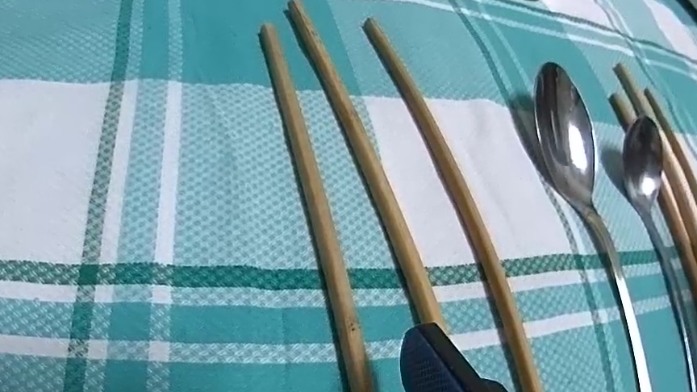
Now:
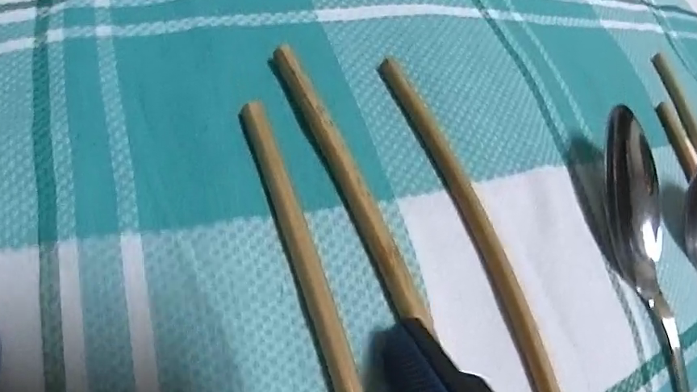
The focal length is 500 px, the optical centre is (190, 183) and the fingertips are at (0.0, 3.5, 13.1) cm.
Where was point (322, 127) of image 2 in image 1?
[314, 43]
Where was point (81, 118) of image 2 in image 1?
[152, 20]
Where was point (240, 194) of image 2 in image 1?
[251, 72]
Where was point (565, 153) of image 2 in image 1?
[509, 101]
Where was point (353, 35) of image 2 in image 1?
[348, 6]
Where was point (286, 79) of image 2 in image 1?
[293, 17]
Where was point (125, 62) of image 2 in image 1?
out of view
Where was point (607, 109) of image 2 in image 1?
[540, 65]
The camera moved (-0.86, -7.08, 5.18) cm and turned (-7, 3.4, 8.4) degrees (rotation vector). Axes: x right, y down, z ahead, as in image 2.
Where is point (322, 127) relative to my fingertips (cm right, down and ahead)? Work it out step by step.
Same point in image 1: (314, 43)
Lens distortion: small
Corrected for the turn = (314, 43) rotated by (7, -3.4, -8.4) degrees = (261, -39)
Shift in y = -39 − 127 = -166 px
Pixels from centre = -39 − 183 = -222 px
Depth = (focal length × move down − pixels from centre × move ahead) ÷ shift = (500 × (-7.08) − (-222) × 5.18) ÷ (-166) = (-3540 − (-1149.96)) ÷ (-166) = -2390.04 ÷ (-166) = 14.4 cm
Right of the camera = (x − centre x) × depth ÷ focal length = (322 − 190) × 14.4 ÷ 500 = 3.8 cm
Down from the camera = (y − centre y) × depth ÷ focal length = (127 − 183) × 14.4 ÷ 500 = -1.6 cm
Offset = (right, down, depth) − fingertips = (3.8, -1.6, 14.4) − (0.0, 3.5, 13.1) = (3.8, -5.1, 1.3) cm
Between the fingers? no
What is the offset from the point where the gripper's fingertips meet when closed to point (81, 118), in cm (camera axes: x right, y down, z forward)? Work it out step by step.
Same point in image 1: (152, 20)
Lens distortion: small
Corrected for the turn = (152, 20) rotated by (7, -3.4, -8.4) degrees = (90, -42)
Shift in y = -42 − 118 = -160 px
Pixels from centre = -42 − 183 = -225 px
Depth = (focal length × move down − pixels from centre × move ahead) ÷ shift = (500 × (-7.08) − (-225) × 5.18) ÷ (-160) = (-3540 − (-1165.5)) ÷ (-160) = -2374.5 ÷ (-160) = 14.8 cm
Right of the camera = (x − centre x) × depth ÷ focal length = (81 − 190) × 14.8 ÷ 500 = -3.2 cm
Down from the camera = (y − centre y) × depth ÷ focal length = (118 − 183) × 14.8 ÷ 500 = -1.9 cm
Offset = (right, down, depth) − fingertips = (-3.2, -1.9, 14.8) − (0.0, 3.5, 13.1) = (-3.2, -5.4, 1.7) cm
Between the fingers? no
